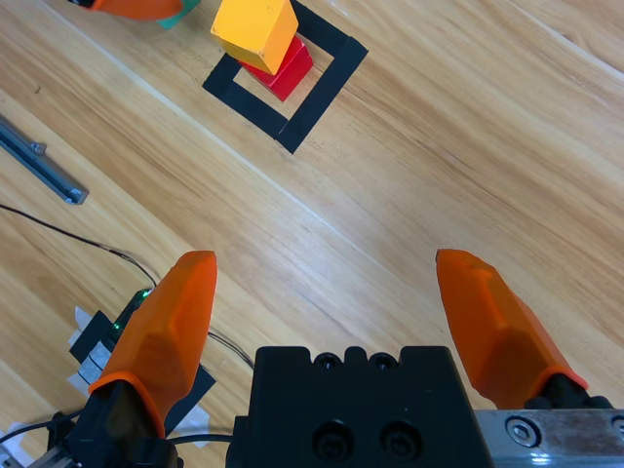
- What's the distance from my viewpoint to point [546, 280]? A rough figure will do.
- roughly 12 inches
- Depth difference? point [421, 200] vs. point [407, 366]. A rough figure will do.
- roughly 9 inches
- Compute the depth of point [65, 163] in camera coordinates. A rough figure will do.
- roughly 14 inches
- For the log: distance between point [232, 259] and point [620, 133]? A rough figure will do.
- roughly 13 inches
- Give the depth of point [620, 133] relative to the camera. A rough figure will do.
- roughly 11 inches
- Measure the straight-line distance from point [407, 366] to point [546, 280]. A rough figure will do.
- roughly 11 inches
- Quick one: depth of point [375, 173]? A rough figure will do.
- roughly 12 inches
